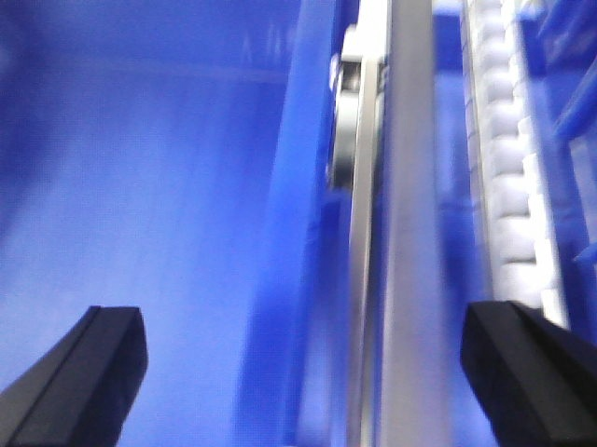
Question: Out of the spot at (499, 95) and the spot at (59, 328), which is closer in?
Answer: the spot at (59, 328)

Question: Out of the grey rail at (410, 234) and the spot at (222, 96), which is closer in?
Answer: the grey rail at (410, 234)

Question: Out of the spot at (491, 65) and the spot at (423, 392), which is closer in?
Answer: the spot at (423, 392)

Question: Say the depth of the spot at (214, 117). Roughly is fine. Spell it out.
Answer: thirty-six centimetres

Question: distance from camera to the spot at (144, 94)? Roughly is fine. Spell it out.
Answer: thirty-seven centimetres

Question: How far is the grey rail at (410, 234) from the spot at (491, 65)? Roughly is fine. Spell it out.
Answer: twenty centimetres

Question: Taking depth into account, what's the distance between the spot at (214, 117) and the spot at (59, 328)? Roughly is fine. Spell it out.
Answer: eighteen centimetres

